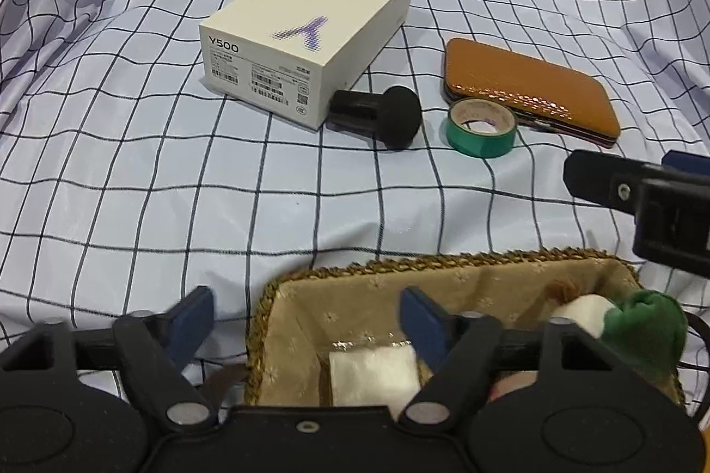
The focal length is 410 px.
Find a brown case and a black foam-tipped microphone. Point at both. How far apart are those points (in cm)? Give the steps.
Brown case: at (546, 96), depth ≈ 26.6 cm
Black foam-tipped microphone: at (389, 115), depth ≈ 24.4 cm
Gap across the image ≈ 13.5 cm
Depth gap = 26.6 − 24.4 = 2.2 cm
Distance = √(gap across the image² + depth gap²) = √(13.5² + 2.2²) = 13.7 cm
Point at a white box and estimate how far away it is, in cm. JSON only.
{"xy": [298, 39], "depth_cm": 23.6}
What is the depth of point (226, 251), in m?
0.21
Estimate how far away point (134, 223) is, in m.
0.23
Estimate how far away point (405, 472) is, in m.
0.05
